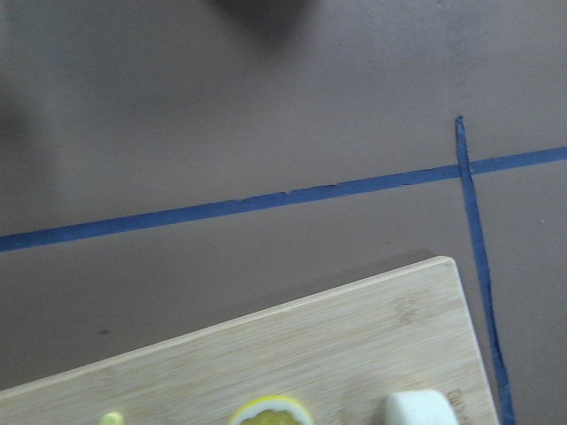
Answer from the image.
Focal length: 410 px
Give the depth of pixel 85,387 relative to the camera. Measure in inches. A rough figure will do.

~10 inches.

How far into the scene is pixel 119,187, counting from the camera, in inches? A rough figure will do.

~11 inches.

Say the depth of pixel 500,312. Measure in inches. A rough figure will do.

~12 inches.

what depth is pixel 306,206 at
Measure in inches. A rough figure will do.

~12 inches.

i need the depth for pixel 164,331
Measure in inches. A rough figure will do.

~11 inches.

